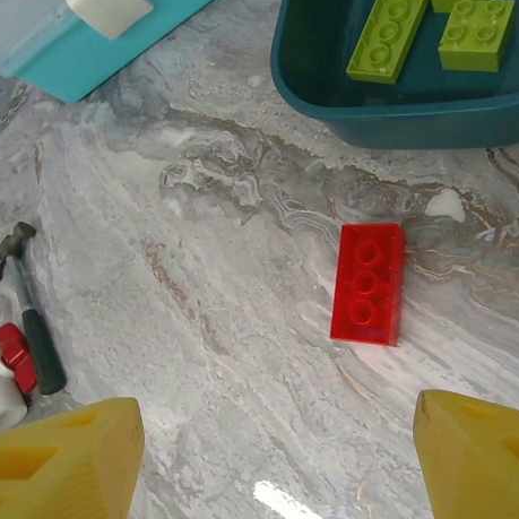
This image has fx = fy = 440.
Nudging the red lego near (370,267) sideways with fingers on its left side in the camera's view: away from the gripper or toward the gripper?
Away from the gripper.
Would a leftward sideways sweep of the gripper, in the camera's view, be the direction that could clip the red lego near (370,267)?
No.
